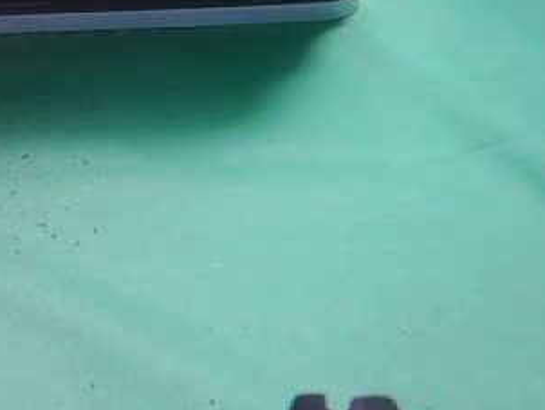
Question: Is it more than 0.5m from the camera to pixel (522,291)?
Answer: No.

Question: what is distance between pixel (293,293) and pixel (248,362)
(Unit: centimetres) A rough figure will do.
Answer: 4cm.

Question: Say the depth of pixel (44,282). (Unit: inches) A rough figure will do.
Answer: 14in.

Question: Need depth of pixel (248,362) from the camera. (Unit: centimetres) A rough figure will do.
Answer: 31cm.

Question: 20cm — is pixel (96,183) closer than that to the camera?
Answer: No.

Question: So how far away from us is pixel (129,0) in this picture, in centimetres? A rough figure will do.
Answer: 48cm.

